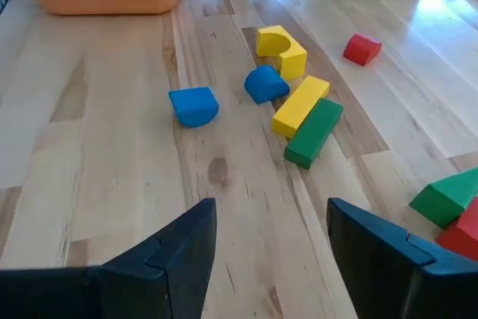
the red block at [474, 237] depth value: 0.179 m.
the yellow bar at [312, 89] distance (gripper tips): 0.198 m.
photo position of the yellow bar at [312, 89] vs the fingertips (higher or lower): Higher.
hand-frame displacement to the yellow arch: 0.021 m right, then 0.063 m up, then 0.251 m forward.
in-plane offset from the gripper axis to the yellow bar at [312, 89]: 0.052 m right, then 0.021 m up.
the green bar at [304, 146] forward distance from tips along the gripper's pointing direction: 0.131 m.
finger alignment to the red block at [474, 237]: 0.132 m right, then 0.053 m down.
